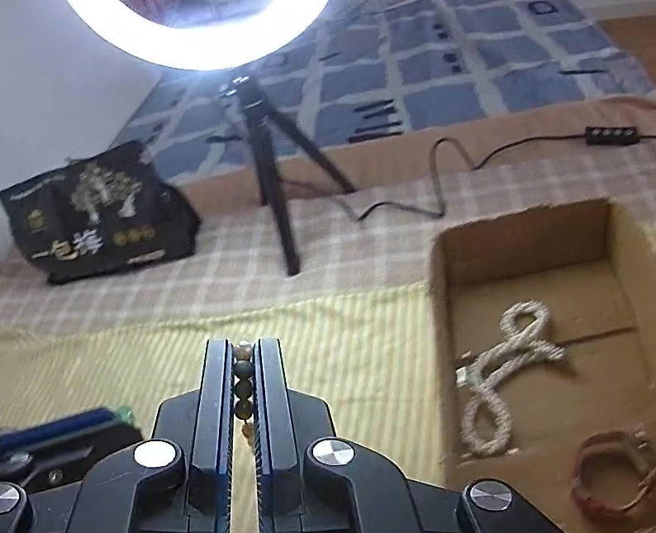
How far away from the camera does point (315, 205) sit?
1.940 ft

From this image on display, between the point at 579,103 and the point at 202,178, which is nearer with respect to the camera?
the point at 579,103

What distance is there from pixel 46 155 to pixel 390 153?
2.033 feet

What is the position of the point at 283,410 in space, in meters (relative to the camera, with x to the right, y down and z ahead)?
(-0.008, 0.028, 0.095)

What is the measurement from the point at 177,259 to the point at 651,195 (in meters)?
0.539

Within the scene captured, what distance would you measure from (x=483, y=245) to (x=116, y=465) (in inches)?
14.99

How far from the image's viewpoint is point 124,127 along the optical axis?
103.7 centimetres

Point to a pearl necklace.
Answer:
(244, 384)

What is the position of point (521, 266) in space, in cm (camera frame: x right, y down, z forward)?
(16.9, 0.2, 42.0)

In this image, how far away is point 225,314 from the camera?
0.502m

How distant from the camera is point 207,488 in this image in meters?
0.075

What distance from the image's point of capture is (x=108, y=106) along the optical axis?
3.286 ft

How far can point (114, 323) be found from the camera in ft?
1.749

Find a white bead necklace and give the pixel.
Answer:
[501, 376]

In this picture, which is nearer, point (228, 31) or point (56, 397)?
point (228, 31)

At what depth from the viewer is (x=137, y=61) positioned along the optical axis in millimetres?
1125

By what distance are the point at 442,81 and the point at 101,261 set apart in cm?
57.6

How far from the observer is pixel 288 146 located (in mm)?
738

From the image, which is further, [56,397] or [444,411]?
[56,397]

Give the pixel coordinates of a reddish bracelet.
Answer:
(612, 479)
